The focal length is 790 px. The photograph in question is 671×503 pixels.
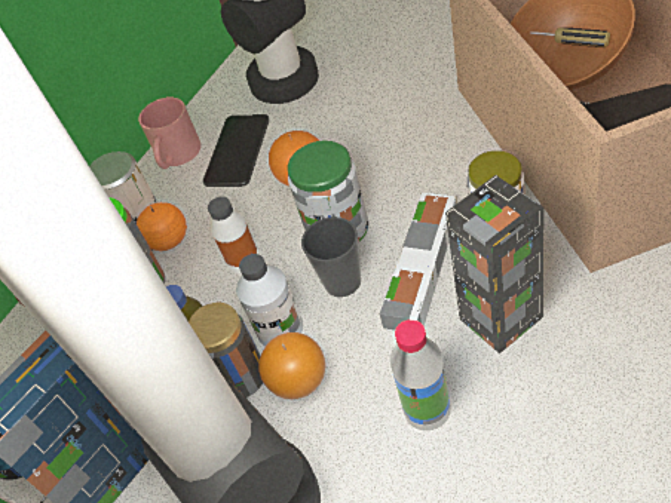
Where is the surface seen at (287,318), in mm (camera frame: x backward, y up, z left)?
(-948, -80, 58)

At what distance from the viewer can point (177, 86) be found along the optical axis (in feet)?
5.58

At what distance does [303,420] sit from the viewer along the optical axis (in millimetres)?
915

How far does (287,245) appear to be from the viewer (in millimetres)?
1087

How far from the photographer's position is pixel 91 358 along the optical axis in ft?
1.77

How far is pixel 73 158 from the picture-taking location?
1.482 ft

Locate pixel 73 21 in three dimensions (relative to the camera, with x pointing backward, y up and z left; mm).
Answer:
(-1403, 416, 474)

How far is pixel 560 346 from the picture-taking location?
91.1 centimetres

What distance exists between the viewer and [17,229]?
0.44 m

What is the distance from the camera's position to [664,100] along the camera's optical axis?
1.04 meters

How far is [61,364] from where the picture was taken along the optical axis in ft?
2.51
